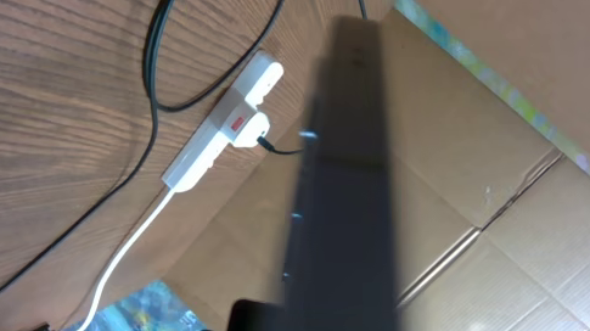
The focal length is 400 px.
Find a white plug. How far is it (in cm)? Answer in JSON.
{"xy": [234, 124], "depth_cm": 46.4}
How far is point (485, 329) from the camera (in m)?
0.819
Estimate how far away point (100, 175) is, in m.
0.385
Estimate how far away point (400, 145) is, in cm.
80.9
